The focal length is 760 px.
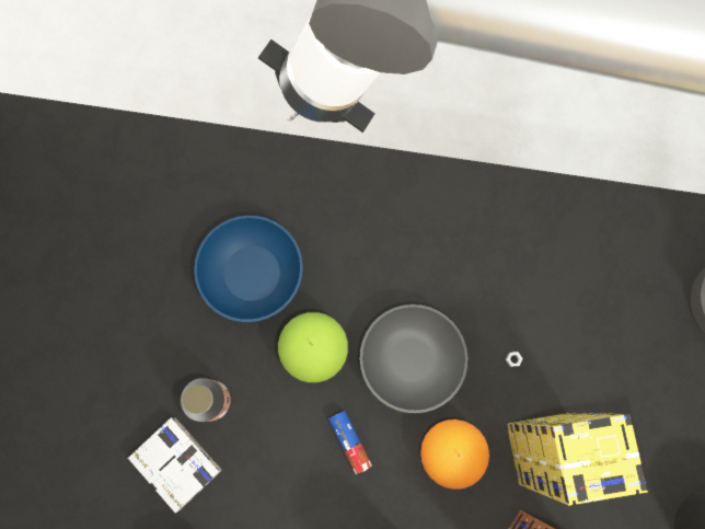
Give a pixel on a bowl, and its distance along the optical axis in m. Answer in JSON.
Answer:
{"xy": [247, 268], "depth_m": 0.923}

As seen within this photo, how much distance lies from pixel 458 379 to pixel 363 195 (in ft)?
0.83

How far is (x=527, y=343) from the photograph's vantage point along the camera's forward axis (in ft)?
3.00

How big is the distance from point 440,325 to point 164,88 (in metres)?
1.28

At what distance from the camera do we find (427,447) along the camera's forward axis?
2.749 feet

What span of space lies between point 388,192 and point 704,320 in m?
0.40

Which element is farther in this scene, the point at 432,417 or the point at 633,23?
the point at 432,417

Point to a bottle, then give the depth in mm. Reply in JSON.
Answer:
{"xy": [206, 400], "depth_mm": 801}

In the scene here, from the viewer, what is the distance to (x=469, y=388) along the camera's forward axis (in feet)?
2.96

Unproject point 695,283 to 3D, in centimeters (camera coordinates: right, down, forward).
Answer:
(41.1, 2.2, 91.8)

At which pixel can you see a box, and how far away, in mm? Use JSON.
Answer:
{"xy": [577, 457], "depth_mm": 692}

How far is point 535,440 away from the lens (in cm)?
76.8

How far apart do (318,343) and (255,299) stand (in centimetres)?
12.0

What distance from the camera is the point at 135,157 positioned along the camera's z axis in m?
0.95

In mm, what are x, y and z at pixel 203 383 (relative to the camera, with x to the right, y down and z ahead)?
(-162, 129, 822)

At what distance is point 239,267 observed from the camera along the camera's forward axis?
3.027 feet

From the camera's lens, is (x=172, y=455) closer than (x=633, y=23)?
No

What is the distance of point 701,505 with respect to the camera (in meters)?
0.84

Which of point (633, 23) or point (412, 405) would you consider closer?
point (633, 23)

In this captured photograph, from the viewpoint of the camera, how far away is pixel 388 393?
34.78 inches
